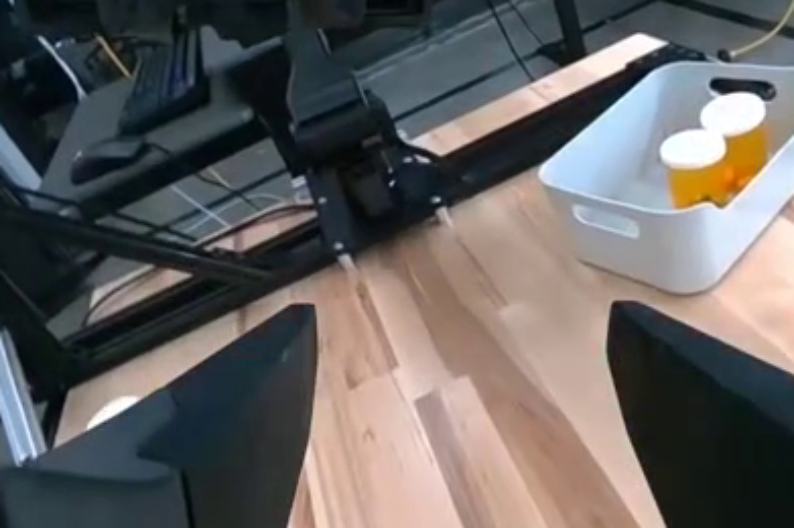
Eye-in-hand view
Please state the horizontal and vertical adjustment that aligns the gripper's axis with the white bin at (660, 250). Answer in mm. right 161 mm and down 123 mm
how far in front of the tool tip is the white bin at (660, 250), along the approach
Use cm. around 31.6 cm
